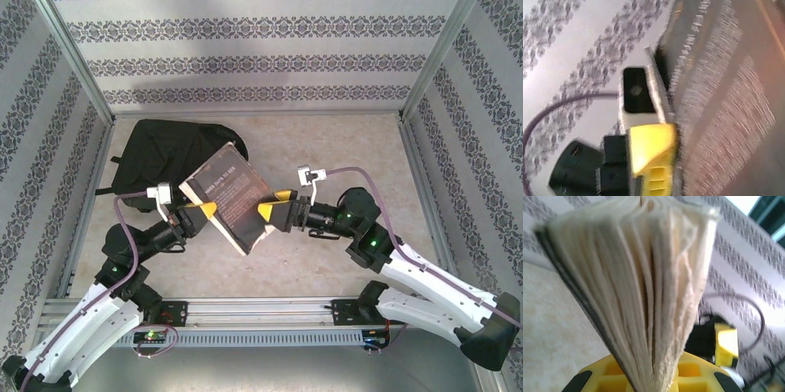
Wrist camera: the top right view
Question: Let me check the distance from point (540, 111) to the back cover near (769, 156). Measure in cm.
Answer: 67.6

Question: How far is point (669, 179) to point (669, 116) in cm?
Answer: 4.1

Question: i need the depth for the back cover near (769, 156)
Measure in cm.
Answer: 10.2

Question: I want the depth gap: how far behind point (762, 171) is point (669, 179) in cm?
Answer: 10.8

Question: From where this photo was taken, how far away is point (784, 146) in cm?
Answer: 9.4

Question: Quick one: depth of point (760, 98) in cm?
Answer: 11.0

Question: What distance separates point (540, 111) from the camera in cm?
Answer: 72.2

